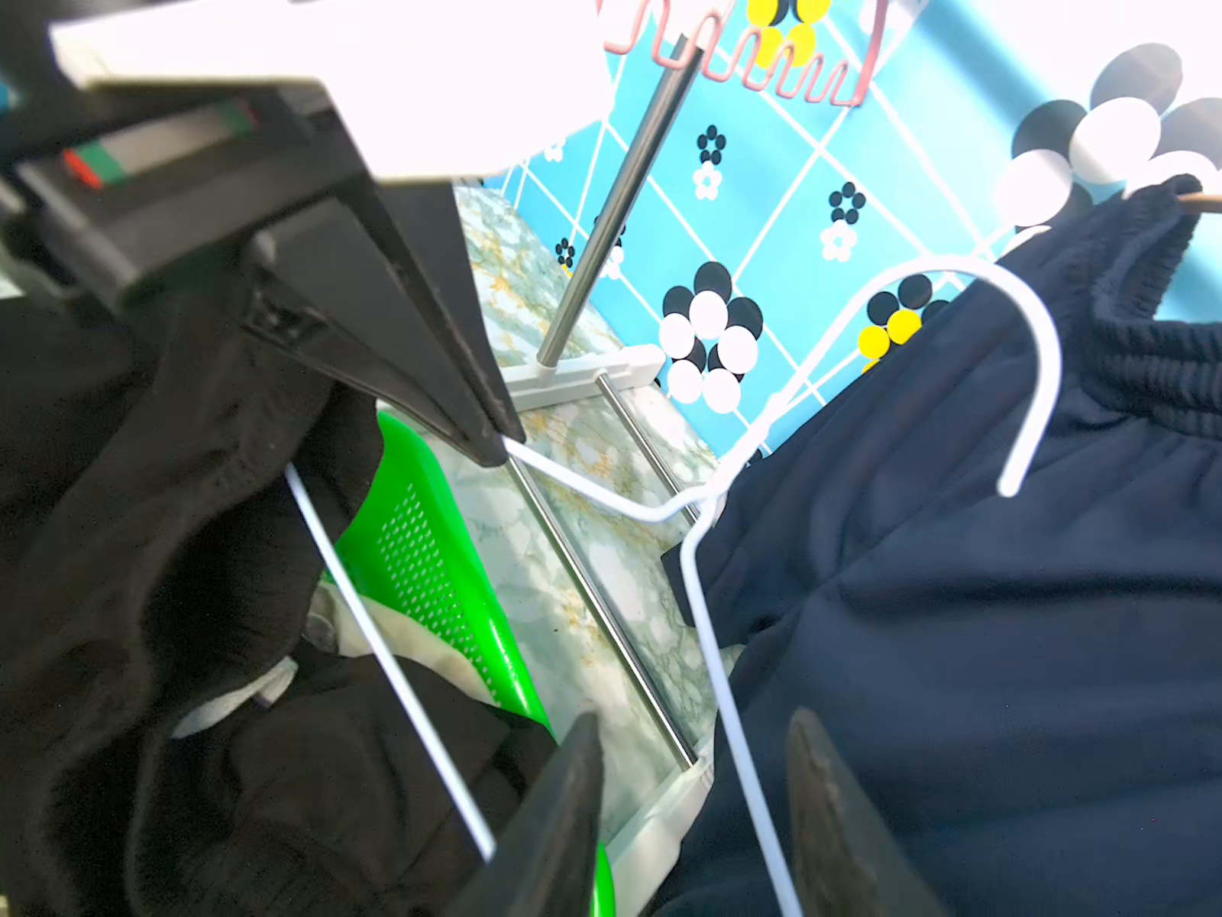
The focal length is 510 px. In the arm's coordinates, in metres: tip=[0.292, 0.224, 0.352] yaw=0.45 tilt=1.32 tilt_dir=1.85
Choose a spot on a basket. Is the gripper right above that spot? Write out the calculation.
Basket: pixel (412, 562)
Going straight down, the gripper lands at: (416, 891)
Gap right in the picture ≈ -0.050 m
Gap up in the picture ≈ 0.164 m
Picture right, in the arm's axes = (cos(yaw), sin(yaw)) = (cos(0.45), sin(0.45)) = (0.900, 0.435)
Picture up, in the arm's axes = (-sin(yaw), cos(yaw)) = (-0.435, 0.900)
Move = gap right · picture right + gap up · picture up = -0.050 · (0.900, 0.435) + 0.164 · (-0.435, 0.900) = (-0.116, 0.126) m
Target = tip + move = (0.292, 0.224) + (-0.116, 0.126) = (0.176, 0.350) m
Distance to move = √((-0.116)² + 0.126²) = 0.171 m
Lined up (within 0.02 m)? 0.171 ≥ 0.02, so no
